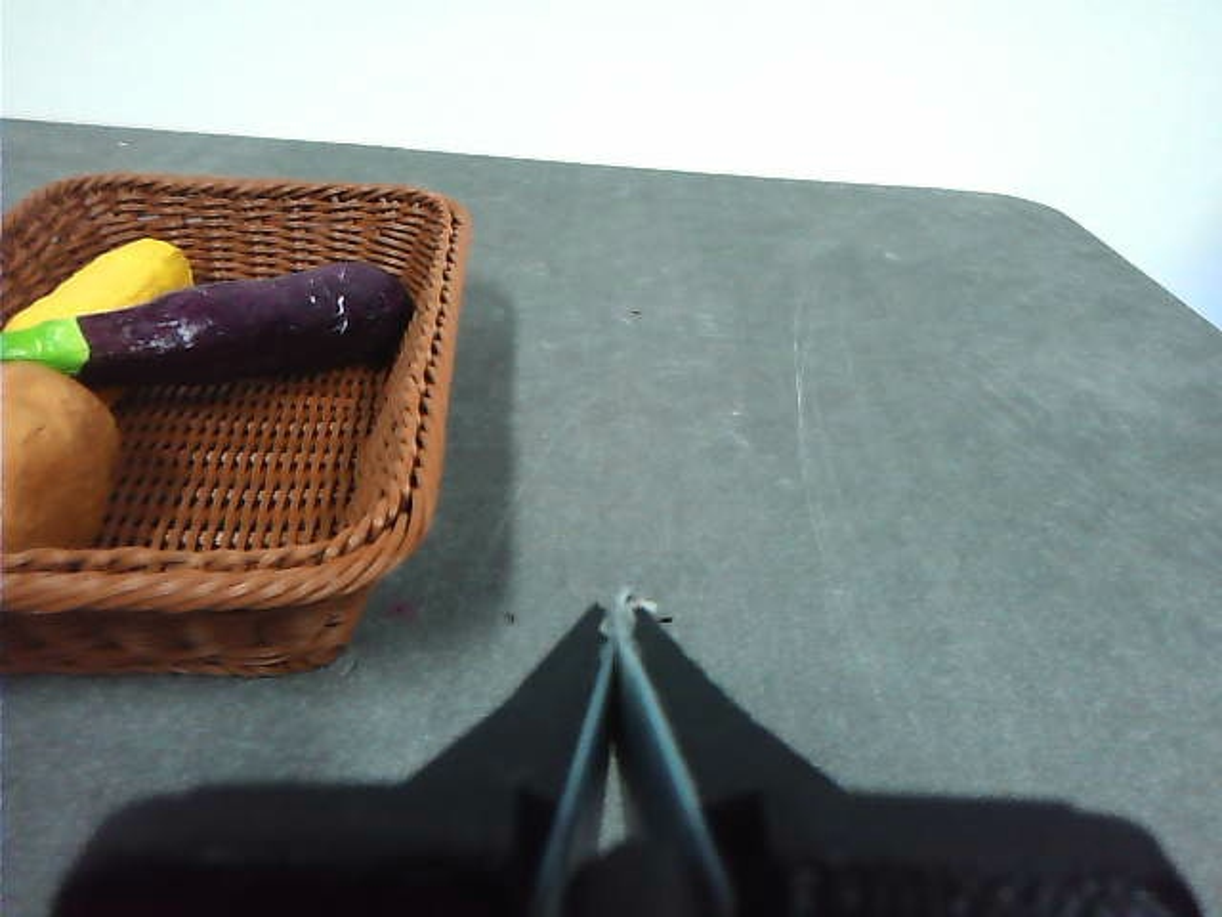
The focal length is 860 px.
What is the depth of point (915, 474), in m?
0.376
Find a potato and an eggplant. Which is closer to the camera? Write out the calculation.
Potato: at (62, 434), depth ≈ 25.2 cm
Eggplant: at (340, 314), depth ≈ 35.9 cm
Compare the depths: 25.2 < 35.9
Answer: potato
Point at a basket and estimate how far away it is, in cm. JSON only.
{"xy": [270, 497], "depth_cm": 31.4}
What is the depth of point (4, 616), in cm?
22.0
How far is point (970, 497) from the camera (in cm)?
36.6
